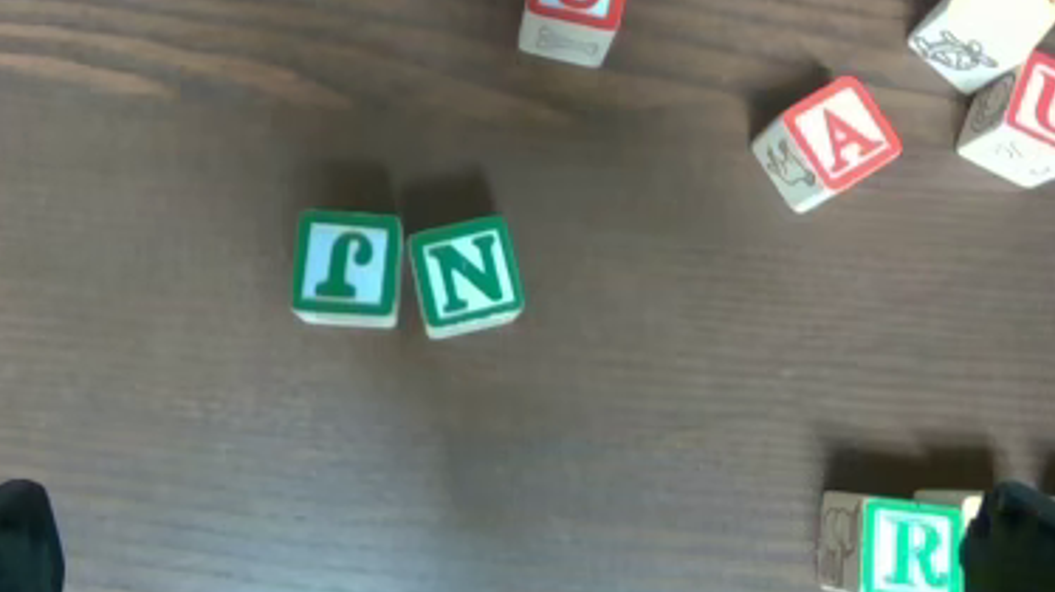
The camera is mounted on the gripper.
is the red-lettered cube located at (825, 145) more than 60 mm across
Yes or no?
No
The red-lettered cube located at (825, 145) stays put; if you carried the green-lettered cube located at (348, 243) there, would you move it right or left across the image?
Right
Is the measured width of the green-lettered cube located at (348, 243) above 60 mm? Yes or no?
No
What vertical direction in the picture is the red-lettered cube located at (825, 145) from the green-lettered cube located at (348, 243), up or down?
Up
